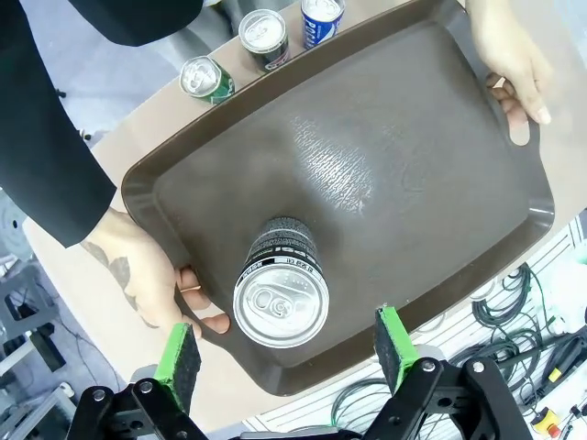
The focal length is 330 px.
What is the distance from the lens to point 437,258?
13.26 inches

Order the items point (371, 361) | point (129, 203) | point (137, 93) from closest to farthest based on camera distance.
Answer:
point (129, 203)
point (371, 361)
point (137, 93)

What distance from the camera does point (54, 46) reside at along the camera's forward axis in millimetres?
1239

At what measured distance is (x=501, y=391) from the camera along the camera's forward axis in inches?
3.04

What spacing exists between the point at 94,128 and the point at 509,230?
162.8cm

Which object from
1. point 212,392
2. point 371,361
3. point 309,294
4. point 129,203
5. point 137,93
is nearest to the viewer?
point 309,294

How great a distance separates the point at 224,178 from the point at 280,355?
21.2cm

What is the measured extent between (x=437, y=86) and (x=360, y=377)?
0.669m

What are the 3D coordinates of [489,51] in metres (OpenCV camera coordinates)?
(0.177, -0.155, 0.233)

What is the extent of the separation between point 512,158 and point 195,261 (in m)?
0.366

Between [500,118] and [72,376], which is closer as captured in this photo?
[500,118]

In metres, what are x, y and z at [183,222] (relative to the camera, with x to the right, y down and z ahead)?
(-0.111, -0.002, 0.332)

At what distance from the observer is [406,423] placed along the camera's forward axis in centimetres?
7.7

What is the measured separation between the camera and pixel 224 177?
0.320m

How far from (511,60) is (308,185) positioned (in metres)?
0.231

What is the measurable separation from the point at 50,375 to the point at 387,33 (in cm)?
247.8

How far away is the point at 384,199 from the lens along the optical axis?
12.70 inches

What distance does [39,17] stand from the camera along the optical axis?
1.195 metres

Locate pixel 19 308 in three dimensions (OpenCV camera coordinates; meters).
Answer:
(-1.715, 0.533, 1.541)

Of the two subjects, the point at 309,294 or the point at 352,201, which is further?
the point at 352,201

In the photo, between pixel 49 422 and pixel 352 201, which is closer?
pixel 352 201

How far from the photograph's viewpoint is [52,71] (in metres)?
1.272

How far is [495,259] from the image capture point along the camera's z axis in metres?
0.317
